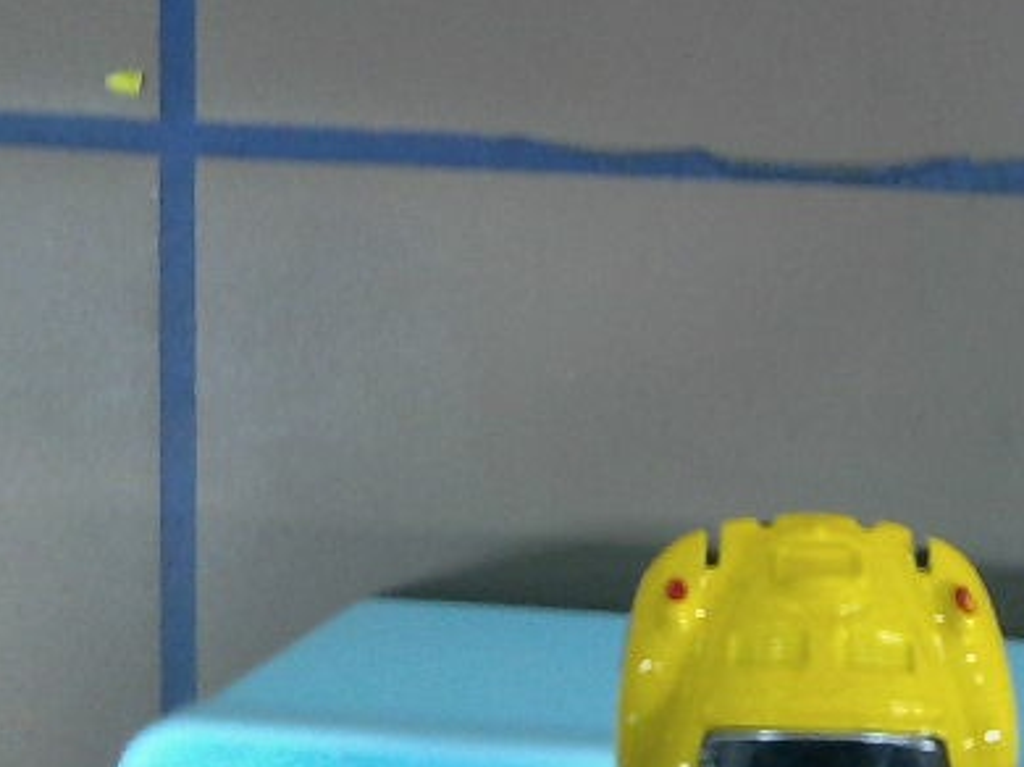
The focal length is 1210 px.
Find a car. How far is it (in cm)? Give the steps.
Location: (817, 728)
Edge pixels: (618, 726), (1017, 726)
Size in pixels = 1017 - 618 = 399 px
True size ≈ 4.4 cm
Distance = focal length · true size / size in pixels = 1210 · 4.4 / 399 = 13.3 cm
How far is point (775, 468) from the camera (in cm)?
32.8
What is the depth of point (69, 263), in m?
0.34
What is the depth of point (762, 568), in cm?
14.0
